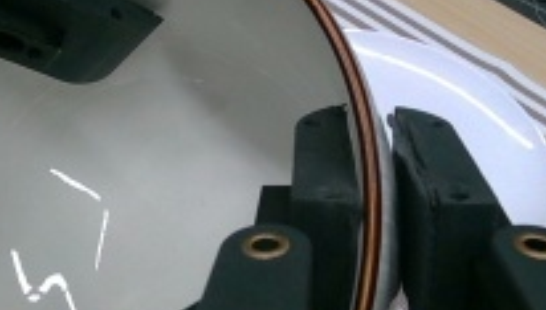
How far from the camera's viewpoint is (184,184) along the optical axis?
0.149 meters

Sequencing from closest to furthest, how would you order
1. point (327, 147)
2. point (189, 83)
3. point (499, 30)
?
point (327, 147) → point (189, 83) → point (499, 30)

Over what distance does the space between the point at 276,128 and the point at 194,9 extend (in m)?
0.031

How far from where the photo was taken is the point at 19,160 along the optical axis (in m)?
0.157

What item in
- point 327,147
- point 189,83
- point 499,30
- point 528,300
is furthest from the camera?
point 499,30

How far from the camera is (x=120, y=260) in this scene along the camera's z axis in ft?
0.515

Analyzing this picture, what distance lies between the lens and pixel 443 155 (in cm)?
8.0

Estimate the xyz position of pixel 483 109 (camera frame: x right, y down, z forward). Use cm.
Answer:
(14.7, -3.1, 38.8)

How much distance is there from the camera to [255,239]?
0.069 m

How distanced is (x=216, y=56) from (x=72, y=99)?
47mm

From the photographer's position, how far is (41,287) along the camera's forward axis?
153mm

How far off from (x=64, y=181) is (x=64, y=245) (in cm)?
1.7

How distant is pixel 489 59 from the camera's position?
1.507 feet

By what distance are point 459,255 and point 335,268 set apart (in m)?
0.015

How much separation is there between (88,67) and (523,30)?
1.613 ft

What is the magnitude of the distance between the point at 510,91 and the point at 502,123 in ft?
0.220

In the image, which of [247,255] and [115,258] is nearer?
[247,255]

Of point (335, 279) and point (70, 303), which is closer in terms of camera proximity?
point (335, 279)

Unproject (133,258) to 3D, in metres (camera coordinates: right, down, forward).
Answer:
(-0.036, 0.027, 0.156)

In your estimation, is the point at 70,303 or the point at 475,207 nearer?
the point at 475,207

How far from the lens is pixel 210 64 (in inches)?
5.08

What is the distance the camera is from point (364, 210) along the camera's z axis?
0.073m

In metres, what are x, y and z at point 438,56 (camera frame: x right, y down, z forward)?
(0.122, -0.072, 0.412)
